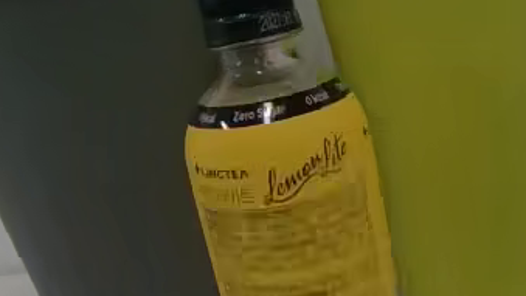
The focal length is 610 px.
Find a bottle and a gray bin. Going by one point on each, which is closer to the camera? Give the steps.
Bottle: pixel (289, 199), depth ≈ 18.4 cm
Gray bin: pixel (76, 112), depth ≈ 28.1 cm
Comparison: 18.4 < 28.1
Closer: bottle
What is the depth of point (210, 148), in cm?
18.8
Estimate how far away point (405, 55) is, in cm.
25.6
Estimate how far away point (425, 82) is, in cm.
25.6
